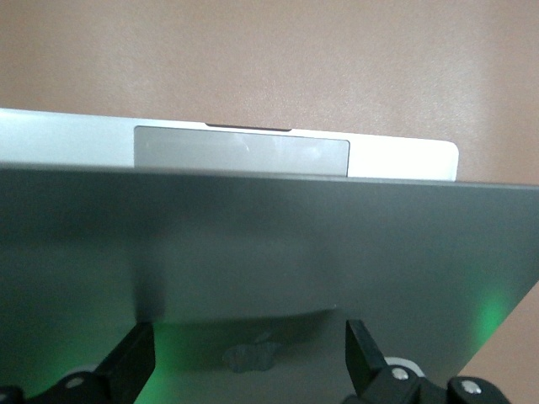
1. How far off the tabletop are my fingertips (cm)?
6.0 cm.
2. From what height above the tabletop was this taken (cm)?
21.3 cm.
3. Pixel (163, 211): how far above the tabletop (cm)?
9.6 cm.
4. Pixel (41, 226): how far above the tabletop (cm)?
9.3 cm.
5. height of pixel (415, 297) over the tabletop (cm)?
8.1 cm.
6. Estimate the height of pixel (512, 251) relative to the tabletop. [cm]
9.3 cm.
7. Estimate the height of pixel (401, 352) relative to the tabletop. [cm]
6.3 cm.
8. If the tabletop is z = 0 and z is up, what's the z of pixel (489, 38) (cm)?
0.0 cm.
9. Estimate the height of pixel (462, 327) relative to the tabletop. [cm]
7.2 cm.
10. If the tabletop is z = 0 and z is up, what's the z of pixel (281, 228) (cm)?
9.5 cm.
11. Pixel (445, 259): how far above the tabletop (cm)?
9.0 cm.
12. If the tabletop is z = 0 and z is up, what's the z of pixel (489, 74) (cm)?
0.0 cm.
